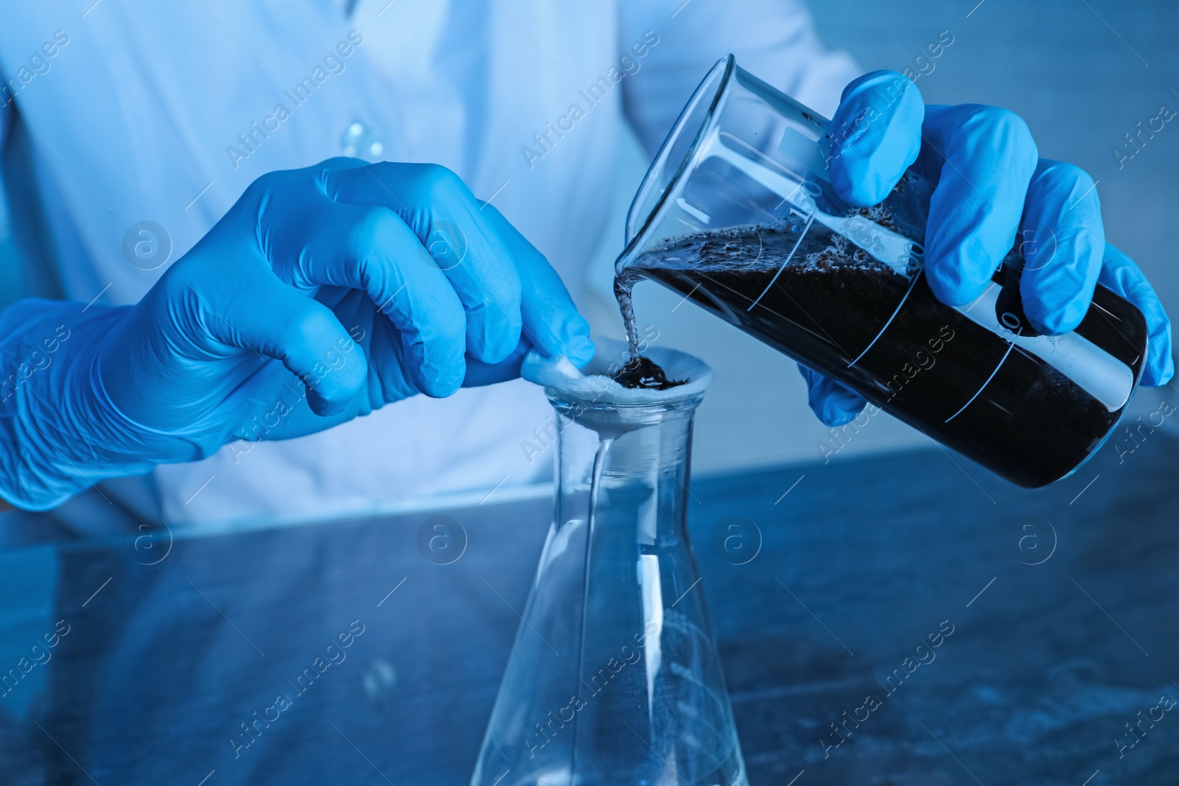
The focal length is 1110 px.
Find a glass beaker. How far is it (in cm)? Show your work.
Location: (870, 286)
Edges: (658, 155), (1106, 432)
Apparent size = sqrt((1106 - 658)**2 + (432 - 155)**2) = 527 px
Real size ~ 10.8 cm
Depth = focal length * real size / apparent size = 1110 * 10.8 / 527 = 22.7 cm
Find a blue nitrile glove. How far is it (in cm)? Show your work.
Location: (984, 212)
Edges: (835, 113), (1171, 361)
Apparent size = sqrt((1171 - 835)**2 + (361 - 113)**2) = 418 px
Real size ~ 9.4 cm
Depth = focal length * real size / apparent size = 1110 * 9.4 / 418 = 25.0 cm
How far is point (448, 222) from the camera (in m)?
0.269
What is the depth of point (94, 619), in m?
0.321
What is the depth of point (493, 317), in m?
0.276
